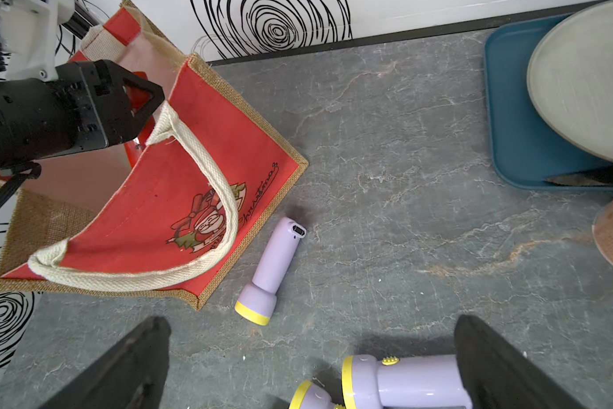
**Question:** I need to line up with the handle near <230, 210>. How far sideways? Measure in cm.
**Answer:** 8.3 cm left

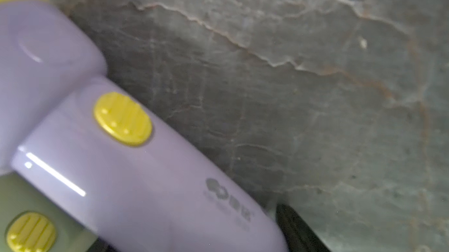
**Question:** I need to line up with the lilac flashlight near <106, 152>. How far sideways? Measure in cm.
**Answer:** 2.6 cm left

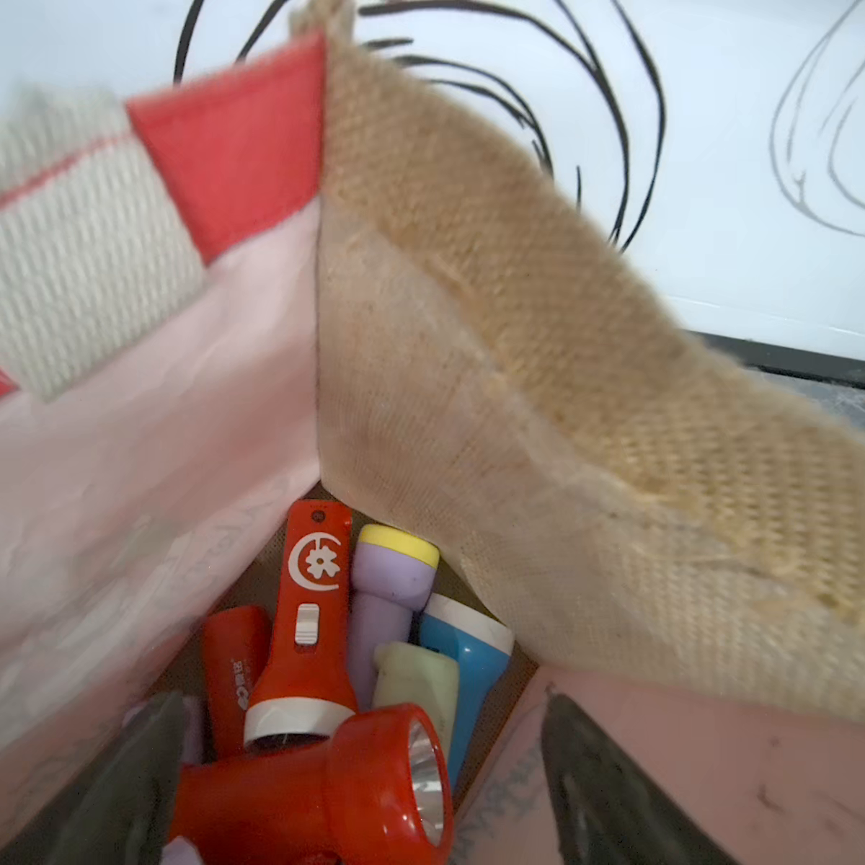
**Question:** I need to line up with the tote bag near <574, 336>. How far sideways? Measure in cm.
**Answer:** 3.5 cm right

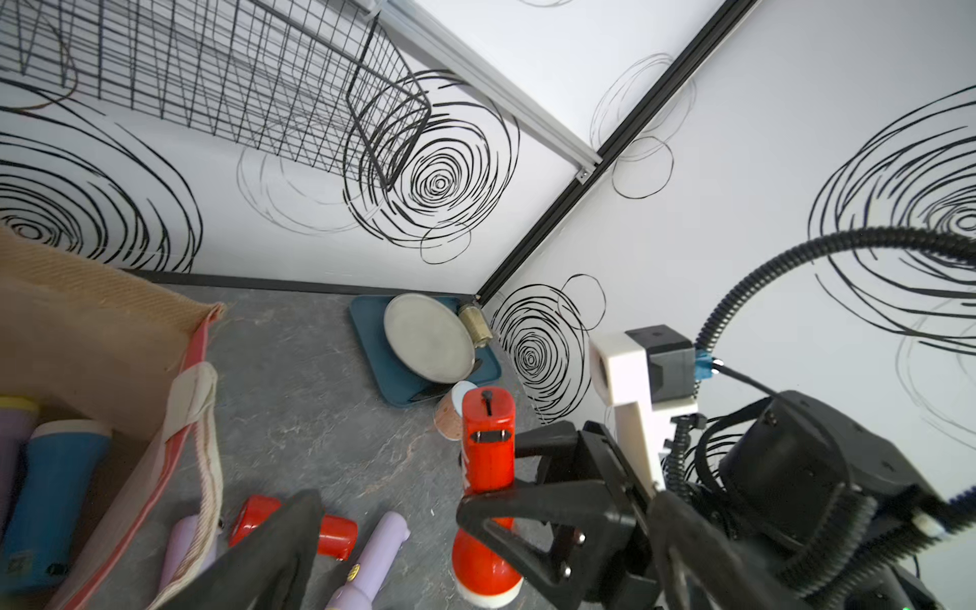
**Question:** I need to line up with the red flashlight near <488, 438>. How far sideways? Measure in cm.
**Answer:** 0.2 cm right

